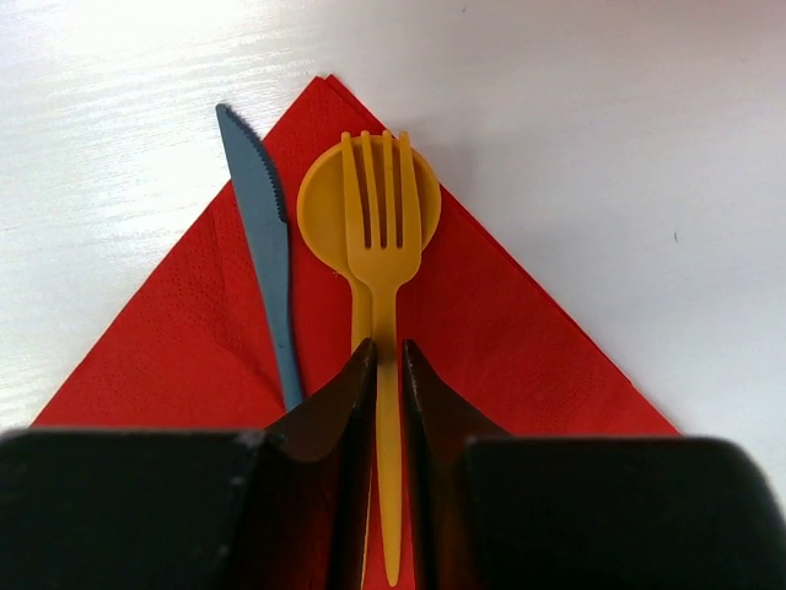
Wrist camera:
What is the fingertip distance to the blue knife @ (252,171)?
A: 13 cm B: 7 cm C: 23 cm D: 44 cm
=> B
From fingertips to the napkin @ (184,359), what's the distance?
A: 7 cm B: 11 cm C: 4 cm
=> A
